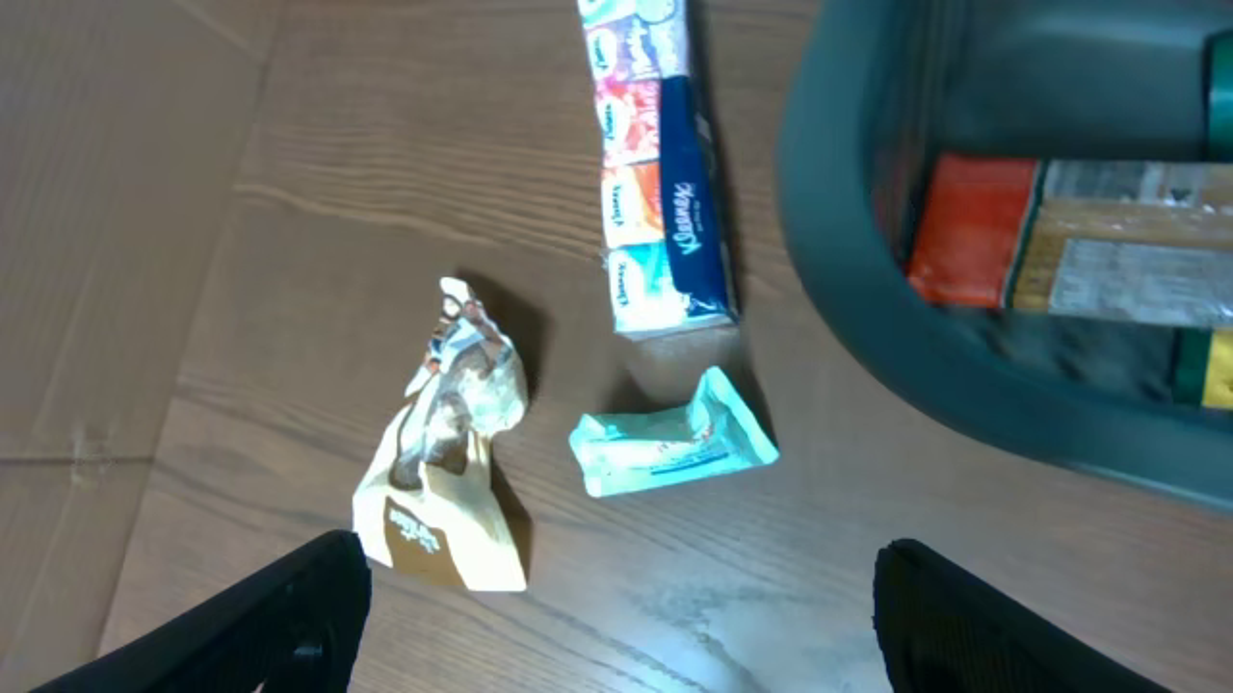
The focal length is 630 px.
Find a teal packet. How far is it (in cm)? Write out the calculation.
Location: (640, 451)
Edge pixels: (584, 472), (751, 412)
Apparent span = √((751 - 584)² + (472 - 412)²) = 177 px
True span ≈ 11.3 cm
Depth = focal length · true span / apparent span = 630 · 11.3 / 177 = 40.2 cm
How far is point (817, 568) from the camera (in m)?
0.389
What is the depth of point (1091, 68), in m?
0.352
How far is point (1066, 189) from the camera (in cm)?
30.1
